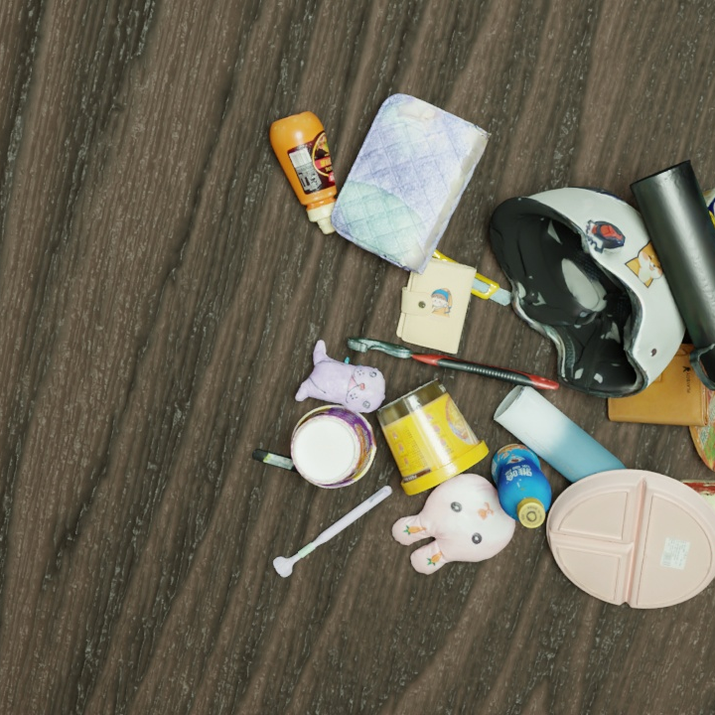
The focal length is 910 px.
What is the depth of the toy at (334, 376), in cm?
116.6
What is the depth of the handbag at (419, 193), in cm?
111.9
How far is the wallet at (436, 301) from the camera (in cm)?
116.7
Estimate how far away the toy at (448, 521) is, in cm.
120.7
